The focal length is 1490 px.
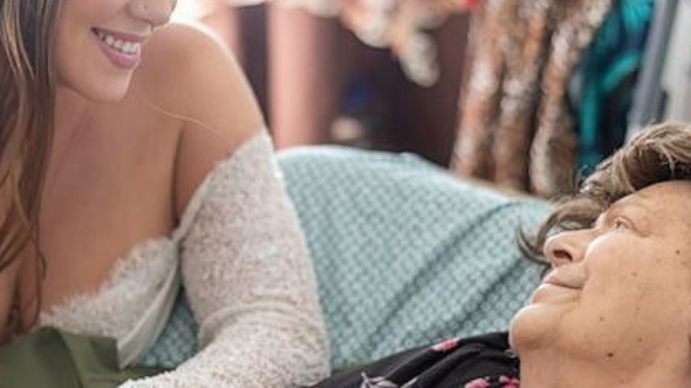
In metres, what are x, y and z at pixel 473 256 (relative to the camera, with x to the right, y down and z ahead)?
(0.13, 0.06, 1.47)

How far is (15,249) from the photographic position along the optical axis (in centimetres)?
123

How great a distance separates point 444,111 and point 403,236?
3.22 ft

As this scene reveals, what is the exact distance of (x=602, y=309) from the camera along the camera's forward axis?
1.08 m

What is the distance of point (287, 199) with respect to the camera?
4.50ft

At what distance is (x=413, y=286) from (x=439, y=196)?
4.4 inches

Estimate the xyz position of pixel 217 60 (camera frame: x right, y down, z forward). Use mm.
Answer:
(-115, -121, 1350)

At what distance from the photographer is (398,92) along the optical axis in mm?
2309

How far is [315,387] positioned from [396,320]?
0.74 feet

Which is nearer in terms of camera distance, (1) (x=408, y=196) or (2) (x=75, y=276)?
(2) (x=75, y=276)

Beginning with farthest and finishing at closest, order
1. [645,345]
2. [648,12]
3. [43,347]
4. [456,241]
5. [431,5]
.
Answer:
[431,5] → [648,12] → [456,241] → [43,347] → [645,345]

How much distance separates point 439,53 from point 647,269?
1453 millimetres

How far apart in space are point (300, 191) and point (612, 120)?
28.3 inches

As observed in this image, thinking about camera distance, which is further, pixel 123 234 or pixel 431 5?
pixel 431 5

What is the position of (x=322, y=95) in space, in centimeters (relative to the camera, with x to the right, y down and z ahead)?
(-3, -14, 207)

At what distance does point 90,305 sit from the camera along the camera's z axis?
1.30 m

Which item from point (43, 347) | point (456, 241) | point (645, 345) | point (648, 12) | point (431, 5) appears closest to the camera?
point (645, 345)

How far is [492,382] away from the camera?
1.20 metres

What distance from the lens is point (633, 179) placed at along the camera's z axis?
3.81ft

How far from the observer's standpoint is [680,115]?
7.73 ft

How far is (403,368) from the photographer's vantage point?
1.23 m

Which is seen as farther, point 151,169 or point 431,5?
point 431,5

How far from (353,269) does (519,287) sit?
180 millimetres
